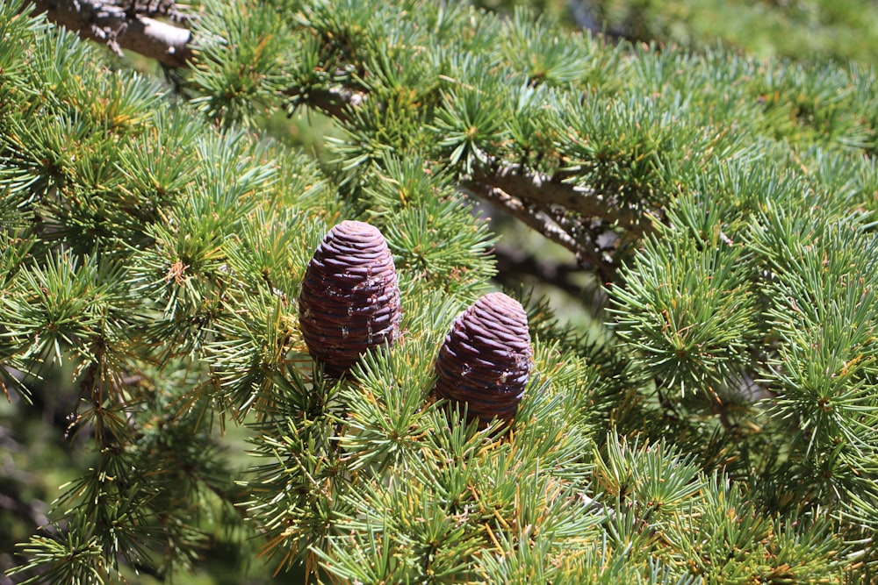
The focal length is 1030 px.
Input: How wide does the hand have to open to take the small pine cone near (349, 296)?
Output: 1.9in
Input: The small pine cone near (349, 296): how long?
Output: 3.1in
